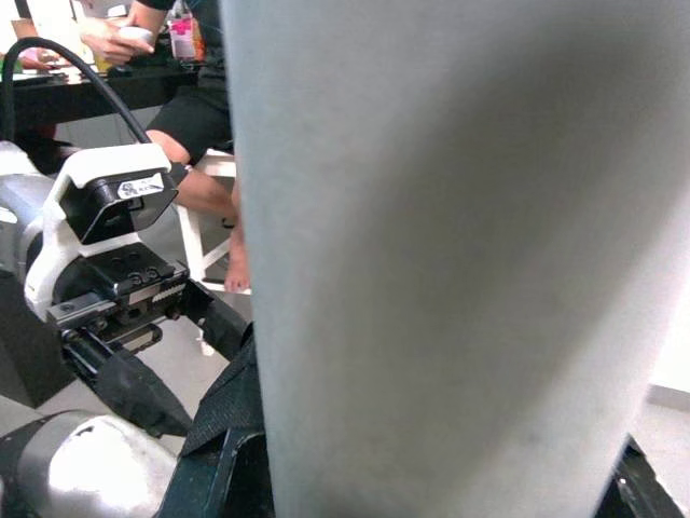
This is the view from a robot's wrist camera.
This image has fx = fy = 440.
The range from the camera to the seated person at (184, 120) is 963 millimetres.
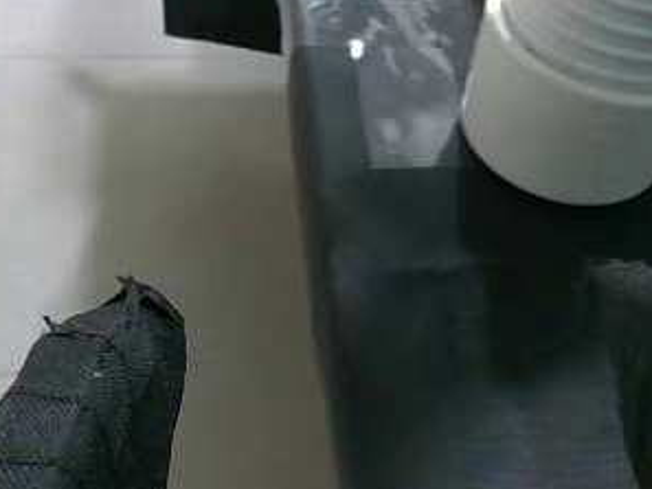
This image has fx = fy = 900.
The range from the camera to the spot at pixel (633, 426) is 96 millimetres.
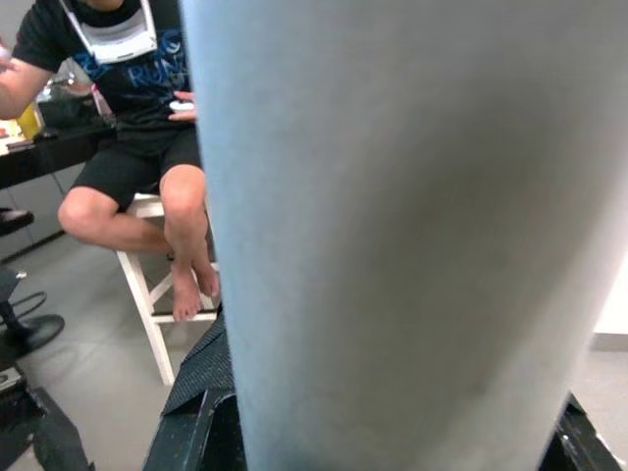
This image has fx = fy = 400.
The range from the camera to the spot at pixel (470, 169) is 40 millimetres.
